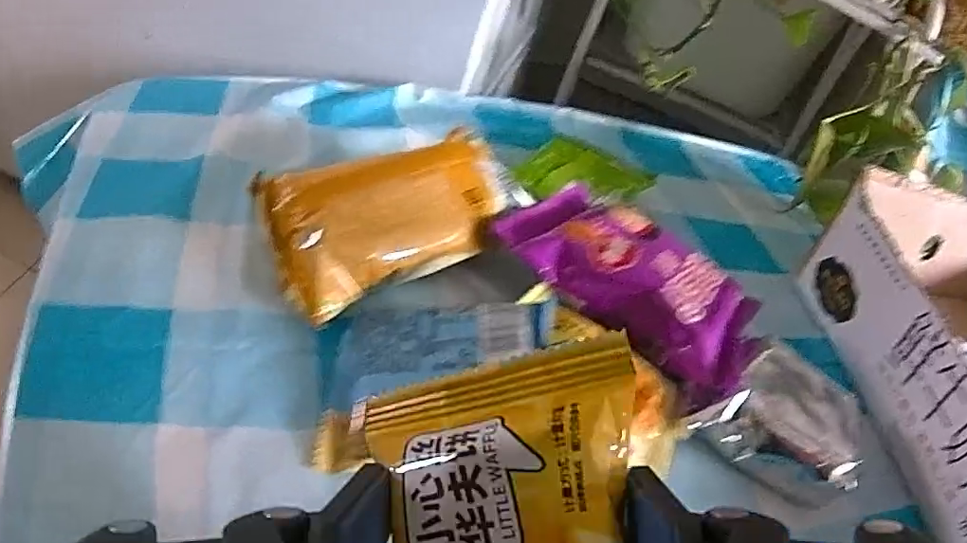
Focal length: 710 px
true distance the yellow waffle packet at (508, 493) to the purple packet at (631, 284)	16.8 cm
the rack depth	62.6 cm
the orange packet at (375, 227) real width	5.5 cm
real distance the cardboard box at (925, 360) to the blue-checked tablecloth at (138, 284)	35.5 cm
true distance the orange packet at (375, 227) to the green packet at (584, 166)	18.2 cm
depth reading for the purple packet at (631, 284)	28.1 cm
